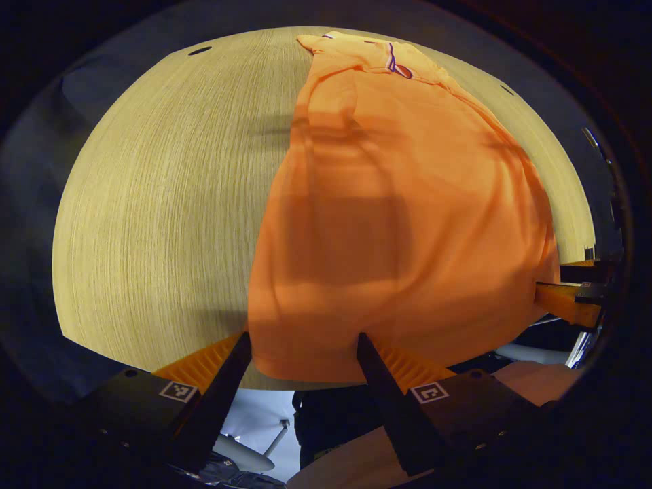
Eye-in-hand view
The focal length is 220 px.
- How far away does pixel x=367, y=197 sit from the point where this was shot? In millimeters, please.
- 156 millimeters
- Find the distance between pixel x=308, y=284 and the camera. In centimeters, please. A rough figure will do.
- 14 centimeters
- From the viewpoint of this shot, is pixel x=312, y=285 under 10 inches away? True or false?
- true
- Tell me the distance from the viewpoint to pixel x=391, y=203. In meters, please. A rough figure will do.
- 0.16 meters
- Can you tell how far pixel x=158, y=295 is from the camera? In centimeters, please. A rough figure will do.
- 13 centimeters
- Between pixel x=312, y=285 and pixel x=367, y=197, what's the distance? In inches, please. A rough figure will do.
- 3 inches
